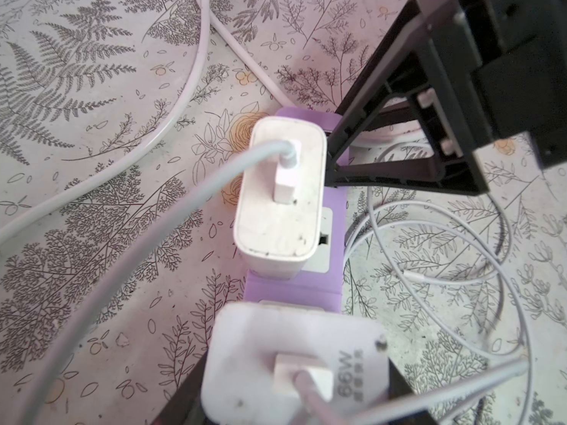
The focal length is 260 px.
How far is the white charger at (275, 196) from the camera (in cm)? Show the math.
True span ~ 2.7 cm
Endpoints: (240, 190), (322, 206)
Span in pixels = sqrt((322 - 240)**2 + (206 - 190)**2) = 84 px
Distance from the camera = focal length * true span / span in pixels = 260 * 2.7 / 84 = 8.4 cm
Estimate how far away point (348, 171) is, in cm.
13.7
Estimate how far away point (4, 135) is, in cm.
17.2
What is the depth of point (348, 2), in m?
0.243
